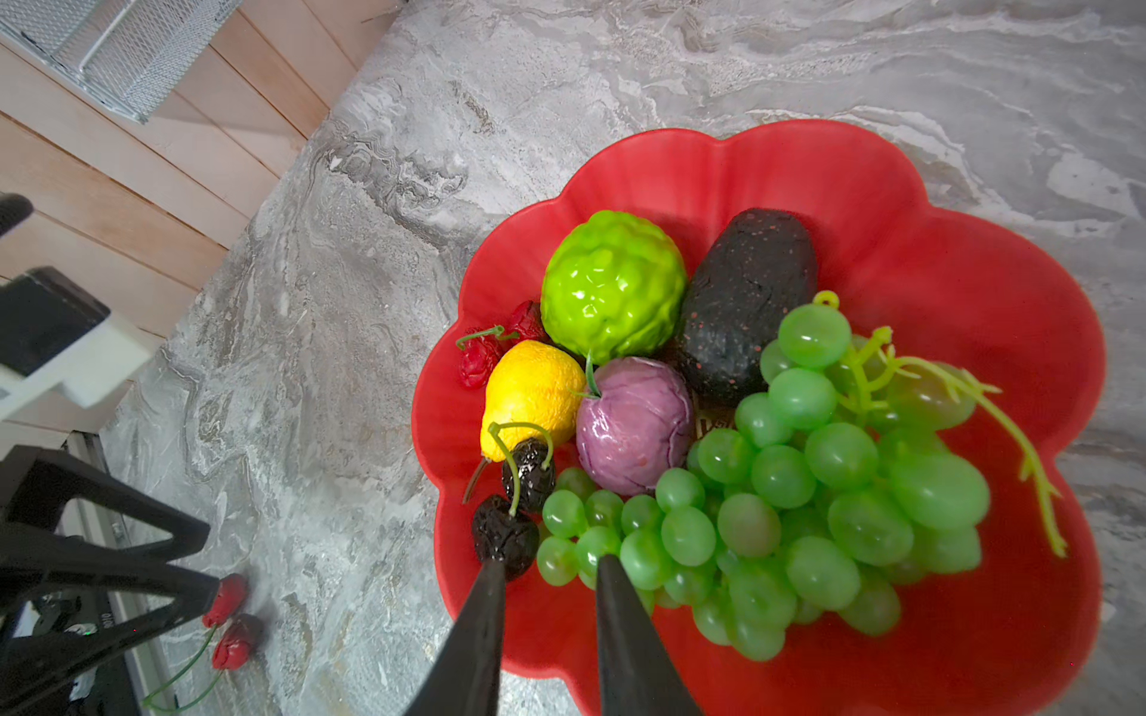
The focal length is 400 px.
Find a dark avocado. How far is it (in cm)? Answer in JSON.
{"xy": [754, 279], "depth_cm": 16.0}
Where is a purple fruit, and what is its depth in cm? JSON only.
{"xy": [634, 426], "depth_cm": 16.0}
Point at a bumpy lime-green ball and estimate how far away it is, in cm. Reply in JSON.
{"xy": [615, 284], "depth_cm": 16.9}
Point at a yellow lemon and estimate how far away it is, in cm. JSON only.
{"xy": [535, 389], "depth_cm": 18.8}
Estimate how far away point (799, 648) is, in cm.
13.3
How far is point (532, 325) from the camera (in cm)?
21.8
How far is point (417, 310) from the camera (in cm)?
31.9
